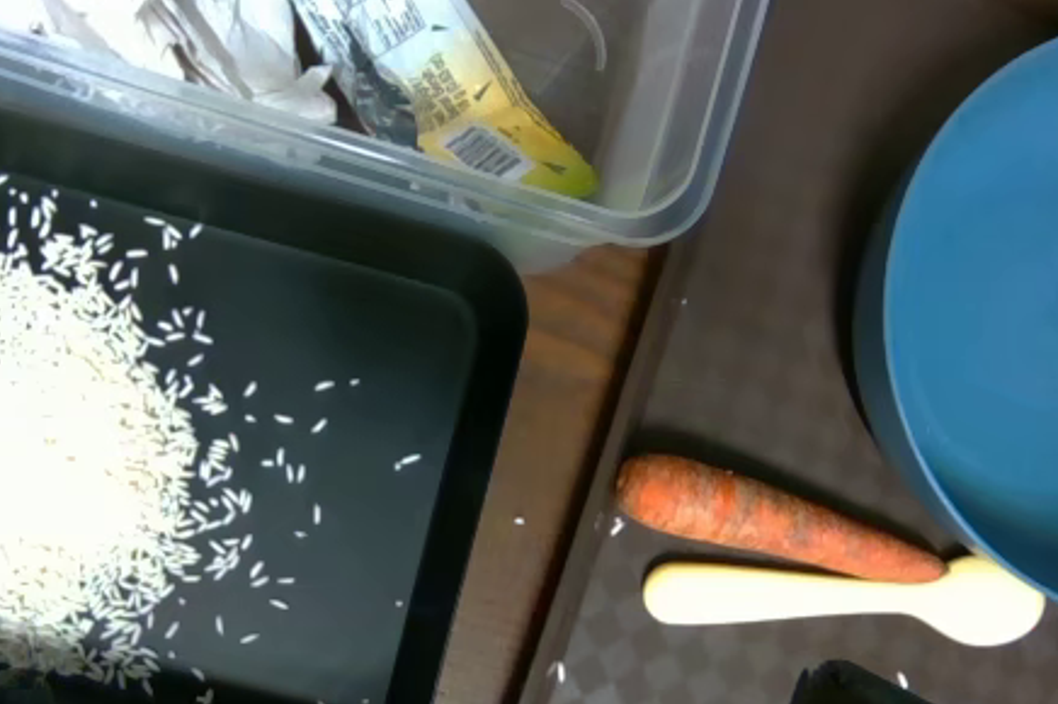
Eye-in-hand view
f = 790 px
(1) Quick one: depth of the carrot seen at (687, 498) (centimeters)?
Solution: 26.9 cm
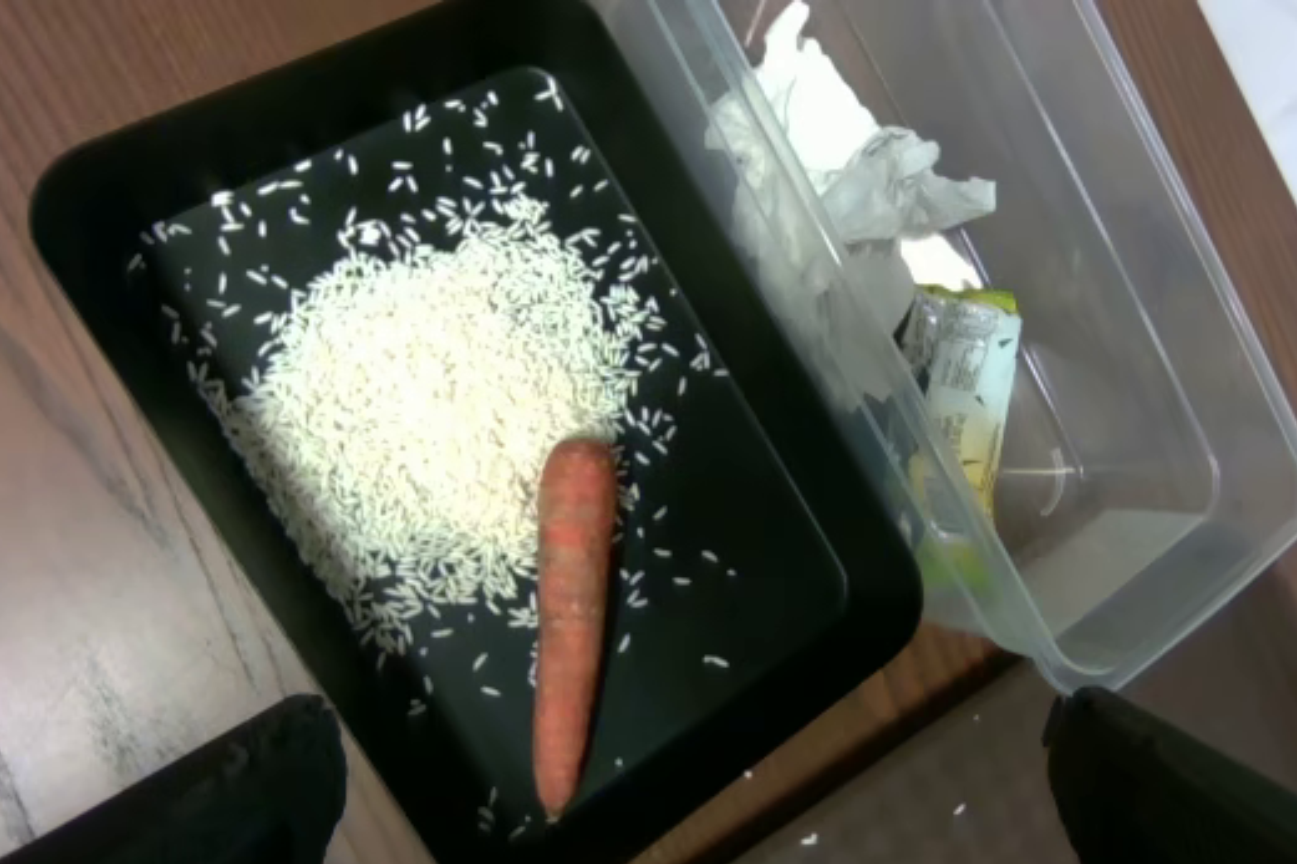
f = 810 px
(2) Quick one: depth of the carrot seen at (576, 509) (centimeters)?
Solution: 27.3 cm
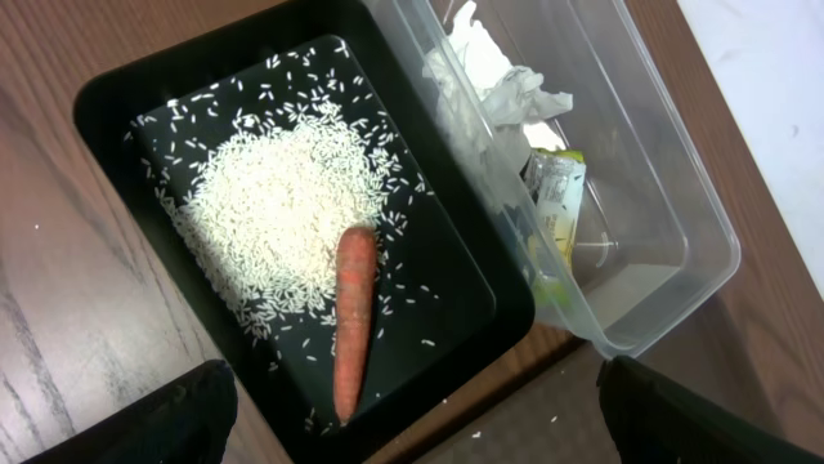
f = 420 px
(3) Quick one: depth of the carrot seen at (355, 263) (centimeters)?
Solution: 27.3 cm
